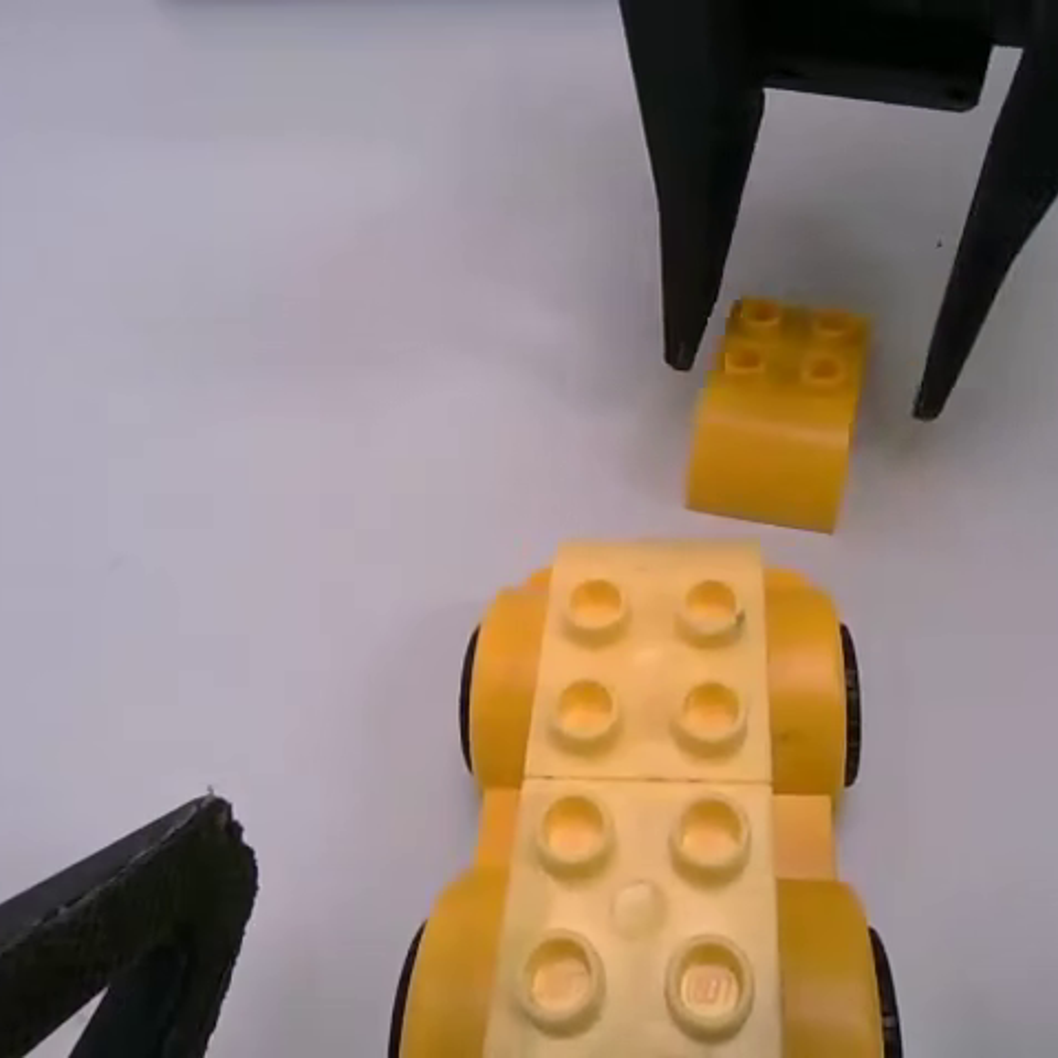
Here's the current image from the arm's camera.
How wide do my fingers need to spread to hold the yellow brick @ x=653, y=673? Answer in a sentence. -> It measures about 3.1 centimetres.
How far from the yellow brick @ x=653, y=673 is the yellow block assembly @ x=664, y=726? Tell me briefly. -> 0.8 centimetres or so.
